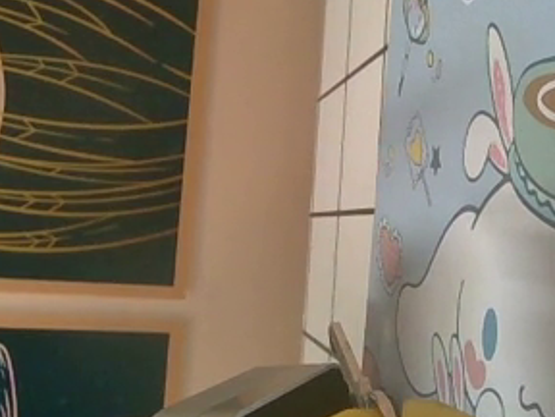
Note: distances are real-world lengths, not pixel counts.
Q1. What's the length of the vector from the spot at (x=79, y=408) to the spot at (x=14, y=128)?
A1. 25.7 cm.

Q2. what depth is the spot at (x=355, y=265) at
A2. 50.2 cm.

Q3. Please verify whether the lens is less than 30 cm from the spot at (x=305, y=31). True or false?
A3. False.

